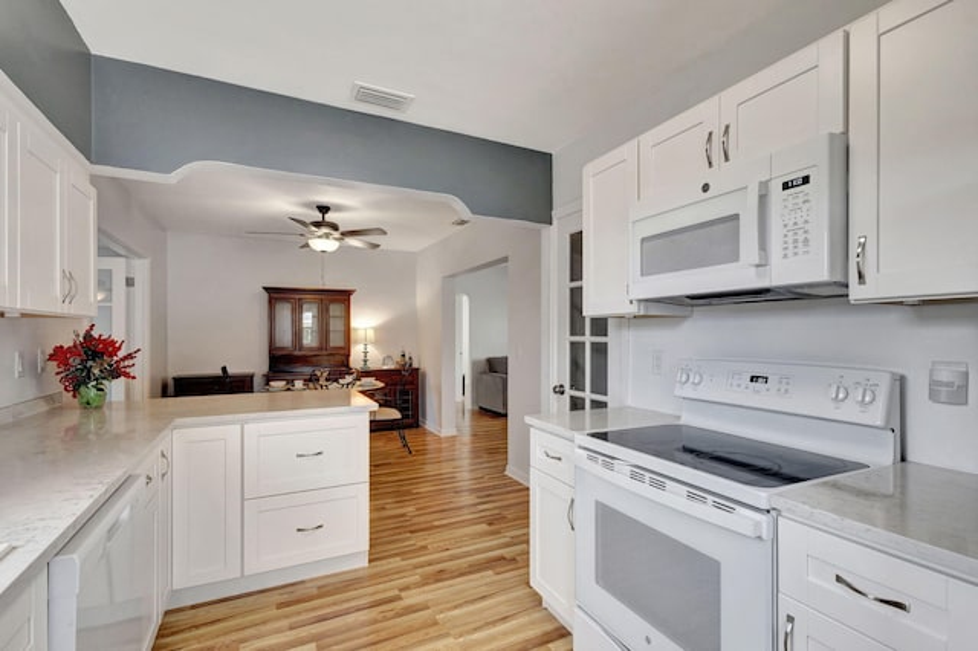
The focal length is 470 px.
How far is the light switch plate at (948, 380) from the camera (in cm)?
131.2
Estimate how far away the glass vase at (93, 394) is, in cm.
231.1
